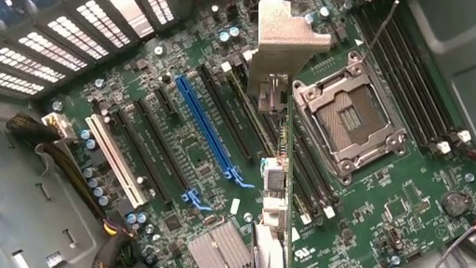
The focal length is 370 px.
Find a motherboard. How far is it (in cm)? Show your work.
Pixel: (173, 142)
Edges: (123, 219), (438, 72)
Size in pixels = √((438 - 123)² + (219 - 72)²) = 348 px
Actual size ≈ 30.8 cm
Distance = focal length · actual size / size in pixels = 370 · 30.8 / 348 = 32.7 cm
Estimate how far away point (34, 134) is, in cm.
25.5
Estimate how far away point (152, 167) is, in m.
0.318
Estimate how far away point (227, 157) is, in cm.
32.1
